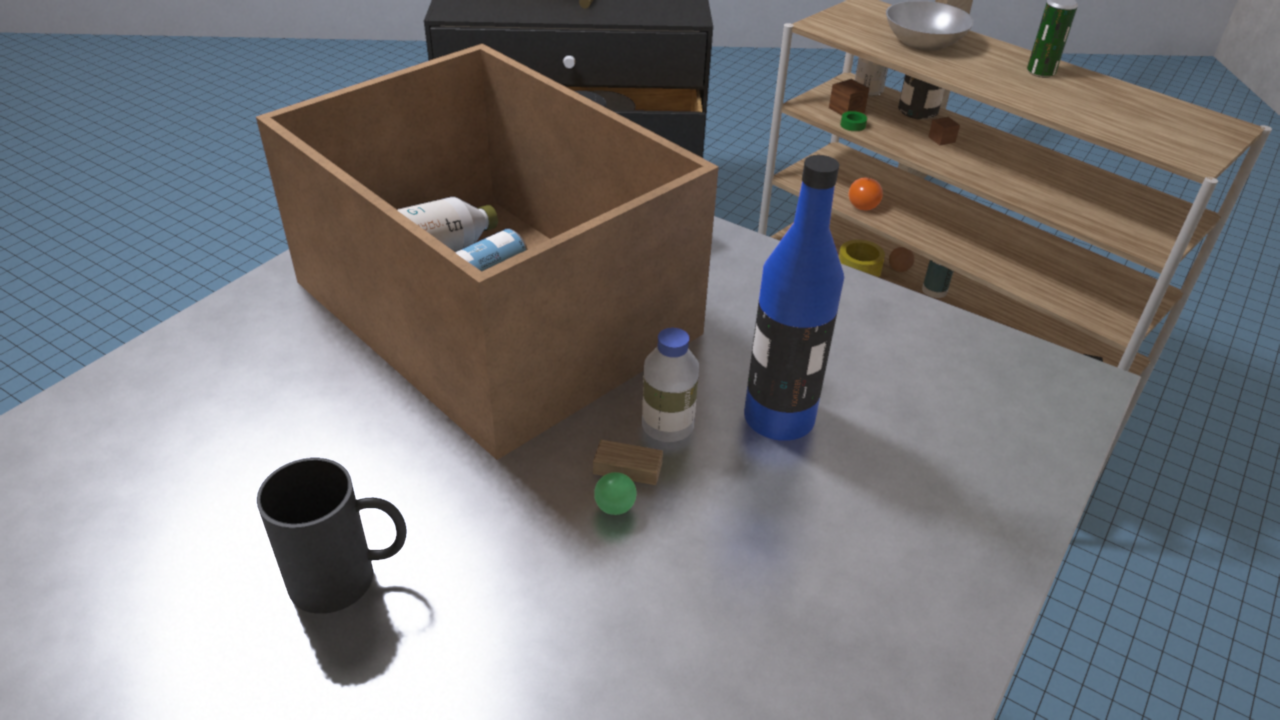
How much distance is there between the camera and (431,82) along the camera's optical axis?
3.825ft

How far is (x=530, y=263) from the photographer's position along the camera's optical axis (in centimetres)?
86.2

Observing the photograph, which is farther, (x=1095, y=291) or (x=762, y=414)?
(x=1095, y=291)

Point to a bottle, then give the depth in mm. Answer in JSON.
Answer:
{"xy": [670, 388], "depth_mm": 949}

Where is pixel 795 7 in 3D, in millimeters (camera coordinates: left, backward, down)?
(-630, -3933, -1427)

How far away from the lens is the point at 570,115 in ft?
3.66

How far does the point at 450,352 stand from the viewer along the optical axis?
938 mm

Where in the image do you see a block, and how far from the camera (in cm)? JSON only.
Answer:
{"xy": [628, 461], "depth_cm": 94.8}

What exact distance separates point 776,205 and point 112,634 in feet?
8.39

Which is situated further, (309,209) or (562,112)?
(562,112)

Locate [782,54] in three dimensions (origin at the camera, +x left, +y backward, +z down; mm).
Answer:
(-291, -1983, -624)

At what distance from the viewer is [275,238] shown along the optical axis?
2.88 metres

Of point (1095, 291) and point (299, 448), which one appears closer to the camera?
point (299, 448)

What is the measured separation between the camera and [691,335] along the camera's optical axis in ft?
3.66

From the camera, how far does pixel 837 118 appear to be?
2027mm

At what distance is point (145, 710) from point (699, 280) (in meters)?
0.66

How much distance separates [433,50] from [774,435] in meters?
1.66

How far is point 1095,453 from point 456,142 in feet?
2.73

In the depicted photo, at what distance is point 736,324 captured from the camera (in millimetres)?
1148
